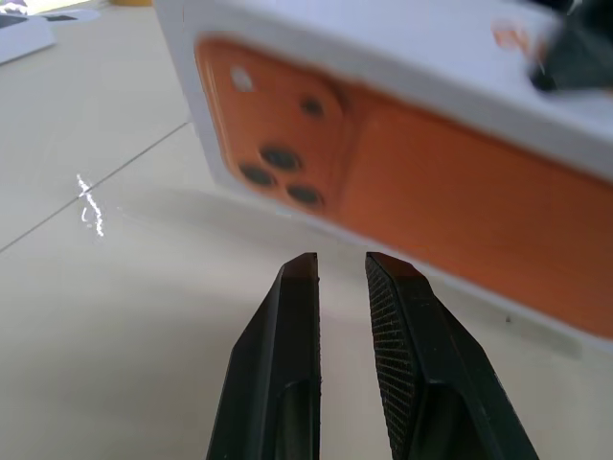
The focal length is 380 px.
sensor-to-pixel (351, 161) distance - 11cm
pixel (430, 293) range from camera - 7cm
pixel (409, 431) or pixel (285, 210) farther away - pixel (285, 210)
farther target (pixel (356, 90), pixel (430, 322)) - pixel (356, 90)
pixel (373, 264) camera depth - 10cm
